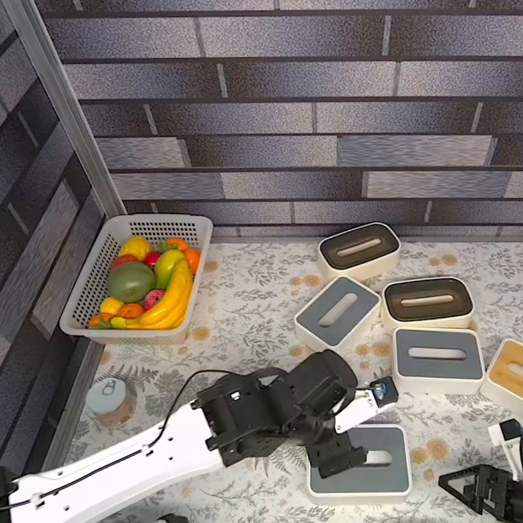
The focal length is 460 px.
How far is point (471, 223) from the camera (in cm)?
124.8
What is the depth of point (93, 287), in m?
1.04
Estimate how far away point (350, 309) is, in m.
1.04
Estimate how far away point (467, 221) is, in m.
1.25
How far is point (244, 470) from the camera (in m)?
0.86
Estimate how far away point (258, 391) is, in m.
0.50
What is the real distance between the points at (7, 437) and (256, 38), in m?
0.85
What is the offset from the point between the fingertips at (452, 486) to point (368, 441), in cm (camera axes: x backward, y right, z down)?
-8.4, -12.8, -4.3
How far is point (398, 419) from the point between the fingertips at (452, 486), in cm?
19.6
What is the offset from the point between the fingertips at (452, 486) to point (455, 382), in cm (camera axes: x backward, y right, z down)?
-16.8, 5.1, -13.1
